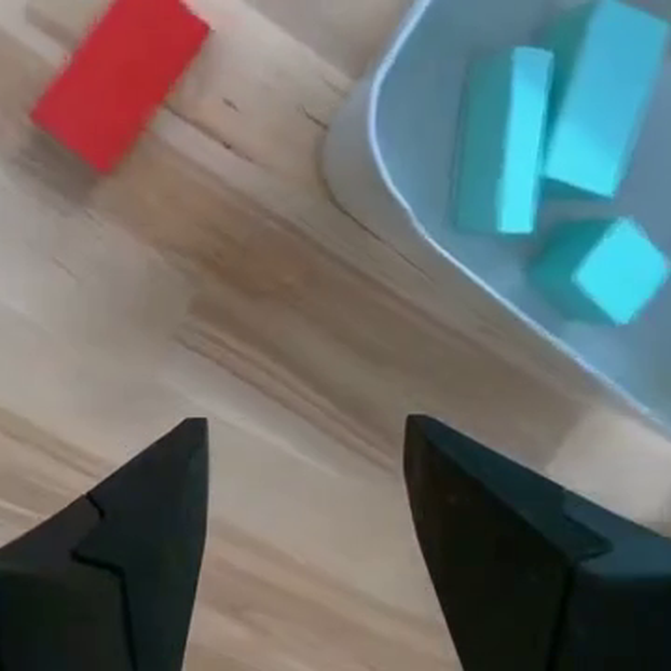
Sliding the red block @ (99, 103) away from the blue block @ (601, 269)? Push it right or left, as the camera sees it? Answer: Left.
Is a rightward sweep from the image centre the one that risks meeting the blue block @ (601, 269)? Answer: Yes.
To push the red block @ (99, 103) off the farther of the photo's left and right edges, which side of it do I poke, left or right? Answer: Left.
